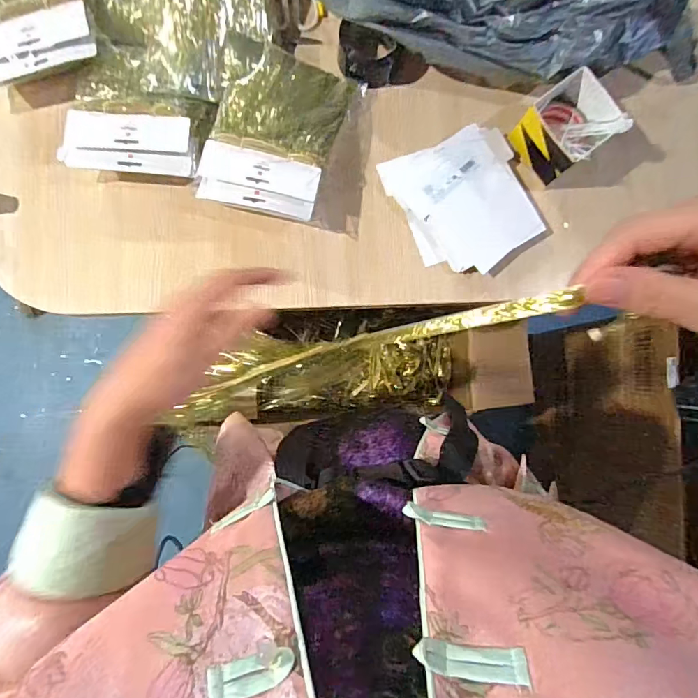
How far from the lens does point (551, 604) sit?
218 mm

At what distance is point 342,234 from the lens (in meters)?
0.708

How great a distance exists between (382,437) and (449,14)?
0.593 metres

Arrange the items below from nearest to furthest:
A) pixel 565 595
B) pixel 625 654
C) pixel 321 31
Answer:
1. pixel 625 654
2. pixel 565 595
3. pixel 321 31

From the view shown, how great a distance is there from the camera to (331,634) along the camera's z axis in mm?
220

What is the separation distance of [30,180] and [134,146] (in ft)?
0.601

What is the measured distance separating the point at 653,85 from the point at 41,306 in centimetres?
104.2

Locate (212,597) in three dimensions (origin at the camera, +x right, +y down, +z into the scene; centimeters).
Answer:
(-6.8, 12.4, 22.6)

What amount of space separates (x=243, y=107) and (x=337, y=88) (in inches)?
6.03

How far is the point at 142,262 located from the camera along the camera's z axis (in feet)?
2.231

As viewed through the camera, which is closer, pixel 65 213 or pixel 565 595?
pixel 565 595

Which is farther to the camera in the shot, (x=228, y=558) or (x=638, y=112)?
(x=638, y=112)

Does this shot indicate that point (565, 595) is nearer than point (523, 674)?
No

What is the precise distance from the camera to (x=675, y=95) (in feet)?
2.532

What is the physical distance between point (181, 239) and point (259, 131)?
0.642 ft

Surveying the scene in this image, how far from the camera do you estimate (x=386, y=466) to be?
38.4 cm

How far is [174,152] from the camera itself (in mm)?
640

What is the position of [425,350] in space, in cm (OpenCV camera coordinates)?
(19.5, 0.3, 115.8)

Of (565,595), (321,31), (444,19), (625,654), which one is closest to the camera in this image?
(625,654)

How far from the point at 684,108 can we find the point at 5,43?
104.6 centimetres

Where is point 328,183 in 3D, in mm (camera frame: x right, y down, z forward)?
(-32, -256, 706)

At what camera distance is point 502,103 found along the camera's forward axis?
726mm

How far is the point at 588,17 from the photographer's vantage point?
2.076 feet
